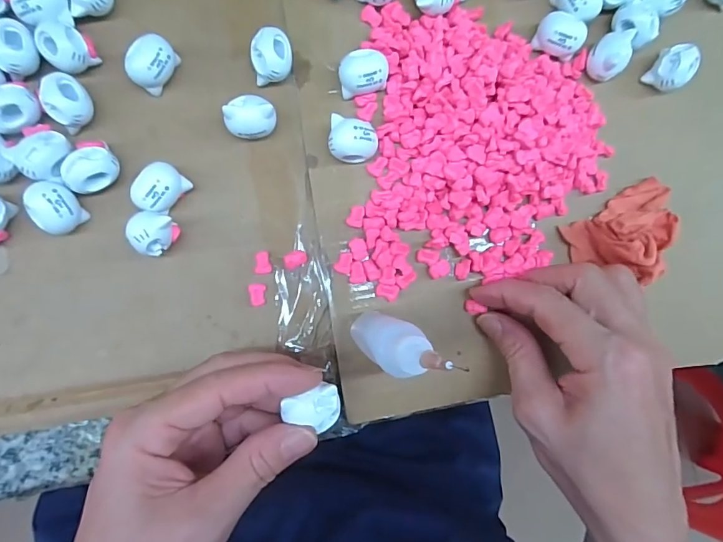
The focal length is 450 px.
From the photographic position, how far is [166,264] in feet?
0.755

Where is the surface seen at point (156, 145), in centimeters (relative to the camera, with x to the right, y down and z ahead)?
(-10.9, -6.6, 23.4)

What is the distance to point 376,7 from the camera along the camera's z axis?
0.817 ft

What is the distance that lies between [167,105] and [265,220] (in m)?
0.081

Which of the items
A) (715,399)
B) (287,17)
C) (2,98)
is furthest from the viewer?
(715,399)

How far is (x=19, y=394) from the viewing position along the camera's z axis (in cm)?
21.8

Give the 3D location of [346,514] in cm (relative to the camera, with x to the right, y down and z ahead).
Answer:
(-1.2, 18.4, 33.8)

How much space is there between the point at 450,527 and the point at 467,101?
0.304 meters

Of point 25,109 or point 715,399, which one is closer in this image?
point 25,109

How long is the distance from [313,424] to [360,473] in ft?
0.696

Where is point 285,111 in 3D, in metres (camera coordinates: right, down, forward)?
(-0.042, -0.087, 0.244)

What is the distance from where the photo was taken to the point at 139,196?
0.706 ft

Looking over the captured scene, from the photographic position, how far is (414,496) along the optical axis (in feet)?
1.191

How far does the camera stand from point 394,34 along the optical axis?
0.248m

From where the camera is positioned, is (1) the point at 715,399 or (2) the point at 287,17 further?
(1) the point at 715,399

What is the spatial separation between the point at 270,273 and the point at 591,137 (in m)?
0.195

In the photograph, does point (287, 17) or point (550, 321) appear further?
point (287, 17)

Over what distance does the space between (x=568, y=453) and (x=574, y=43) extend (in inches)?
8.45

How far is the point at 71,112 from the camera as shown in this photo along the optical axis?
213 mm

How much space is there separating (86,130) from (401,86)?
6.61 inches

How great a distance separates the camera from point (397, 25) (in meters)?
0.250

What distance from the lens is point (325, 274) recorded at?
241mm

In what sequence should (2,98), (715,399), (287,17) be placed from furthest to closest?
(715,399), (287,17), (2,98)
